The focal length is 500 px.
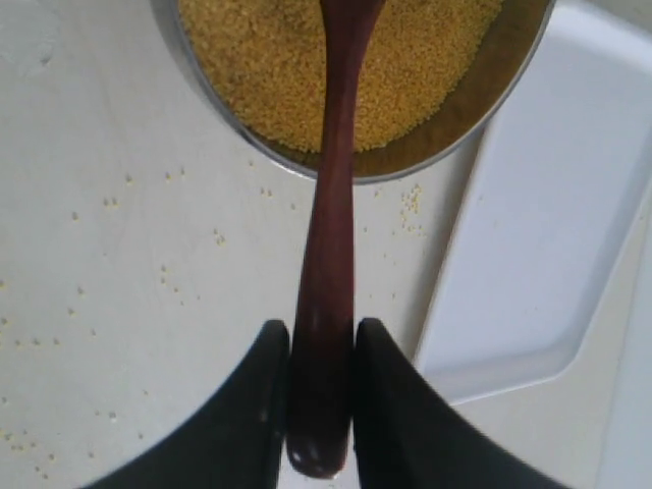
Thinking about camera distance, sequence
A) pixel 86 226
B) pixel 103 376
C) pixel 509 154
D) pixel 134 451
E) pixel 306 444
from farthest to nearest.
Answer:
1. pixel 509 154
2. pixel 134 451
3. pixel 103 376
4. pixel 86 226
5. pixel 306 444

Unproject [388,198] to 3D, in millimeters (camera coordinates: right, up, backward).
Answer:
(34, 13, -264)

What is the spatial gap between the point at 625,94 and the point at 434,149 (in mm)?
231

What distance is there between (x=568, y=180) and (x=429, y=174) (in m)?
0.13

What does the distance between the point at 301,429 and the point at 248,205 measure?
0.13m

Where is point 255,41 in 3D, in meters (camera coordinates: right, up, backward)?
(-0.020, 0.053, -0.147)

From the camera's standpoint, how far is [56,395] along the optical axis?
8.15 inches

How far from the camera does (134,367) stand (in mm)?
221

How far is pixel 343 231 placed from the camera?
0.11 meters

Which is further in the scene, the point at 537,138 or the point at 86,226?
the point at 537,138

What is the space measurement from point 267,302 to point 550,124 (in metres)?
0.20

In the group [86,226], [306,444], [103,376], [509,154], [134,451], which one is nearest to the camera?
[306,444]

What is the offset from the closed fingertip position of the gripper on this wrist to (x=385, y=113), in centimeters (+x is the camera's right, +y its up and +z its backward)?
(2.3, 7.2, -6.4)

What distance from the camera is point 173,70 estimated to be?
0.18 m

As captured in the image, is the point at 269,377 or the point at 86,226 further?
the point at 86,226

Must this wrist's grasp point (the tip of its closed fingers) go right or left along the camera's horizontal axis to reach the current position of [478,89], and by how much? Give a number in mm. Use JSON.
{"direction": "right", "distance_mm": 59}

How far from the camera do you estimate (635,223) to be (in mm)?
410

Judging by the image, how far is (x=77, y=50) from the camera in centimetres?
16.6

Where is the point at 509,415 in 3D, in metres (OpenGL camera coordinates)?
(0.155, -0.160, -0.422)

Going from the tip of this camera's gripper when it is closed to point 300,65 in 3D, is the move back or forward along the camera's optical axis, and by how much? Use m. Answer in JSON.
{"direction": "forward", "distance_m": 0.040}

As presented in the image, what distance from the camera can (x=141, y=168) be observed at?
0.19 metres

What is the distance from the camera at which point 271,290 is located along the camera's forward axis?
245 mm

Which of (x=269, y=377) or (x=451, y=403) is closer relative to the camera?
(x=269, y=377)

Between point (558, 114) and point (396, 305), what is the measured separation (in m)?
0.15

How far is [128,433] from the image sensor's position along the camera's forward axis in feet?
0.76

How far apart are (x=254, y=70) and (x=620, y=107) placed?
293 millimetres

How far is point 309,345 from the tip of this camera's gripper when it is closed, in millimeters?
18
